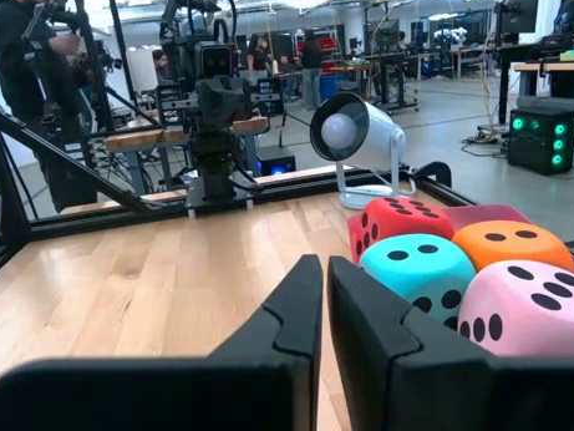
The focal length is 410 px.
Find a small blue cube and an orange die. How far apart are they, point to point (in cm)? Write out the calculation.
Small blue cube: pixel (417, 263), depth ≈ 32.2 cm
Orange die: pixel (494, 242), depth ≈ 34.0 cm
Gap across the image ≈ 7.3 cm
Depth gap = 34.0 − 32.2 = 1.8 cm
Total distance = √(gap across the image² + depth gap²) = √(7.3² + 1.8²) = 7.5 cm
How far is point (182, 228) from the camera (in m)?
0.68
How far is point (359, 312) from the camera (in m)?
0.08
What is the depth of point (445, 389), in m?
0.04
